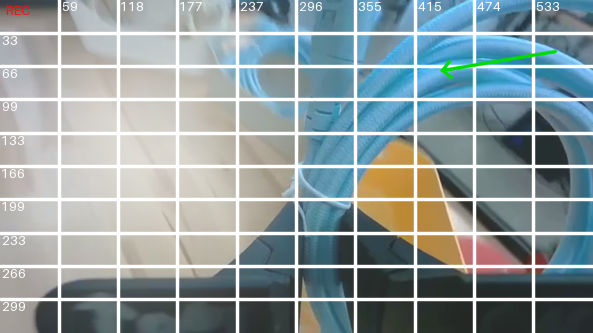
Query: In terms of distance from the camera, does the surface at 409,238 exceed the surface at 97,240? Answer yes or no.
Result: Yes
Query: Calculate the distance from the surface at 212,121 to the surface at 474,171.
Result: 2167 mm
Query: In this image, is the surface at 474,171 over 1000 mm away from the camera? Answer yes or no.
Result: Yes
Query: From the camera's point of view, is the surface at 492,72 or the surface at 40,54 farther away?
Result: The surface at 40,54 is farther.
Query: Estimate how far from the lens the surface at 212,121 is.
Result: About 403 mm from the camera.
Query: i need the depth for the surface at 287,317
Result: It's about 56 mm away.
